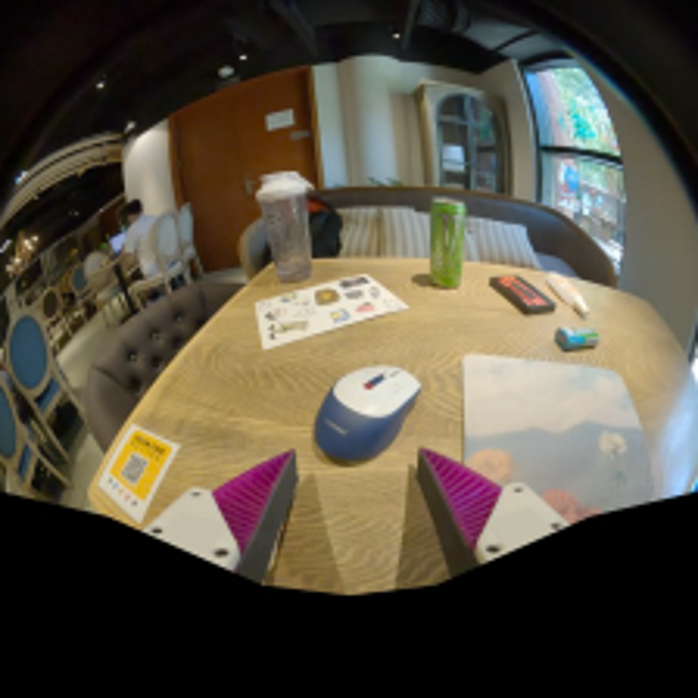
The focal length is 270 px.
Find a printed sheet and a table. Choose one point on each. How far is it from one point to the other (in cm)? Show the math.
Printed sheet: pixel (328, 306), depth ≈ 41.9 cm
Table: pixel (235, 391), depth ≈ 28.7 cm
Gap across the image ≈ 14.8 cm
Depth gap = 41.9 - 28.7 = 13.2 cm
Distance = √(gap across the image² + depth gap²) = √(14.8² + 13.2²) = 19.8 cm
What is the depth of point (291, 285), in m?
0.51
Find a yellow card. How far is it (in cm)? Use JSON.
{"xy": [138, 468], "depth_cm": 19.7}
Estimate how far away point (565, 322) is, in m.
0.34
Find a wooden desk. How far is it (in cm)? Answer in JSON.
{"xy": [266, 391], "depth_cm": 28.3}
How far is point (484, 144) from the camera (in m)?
1.81
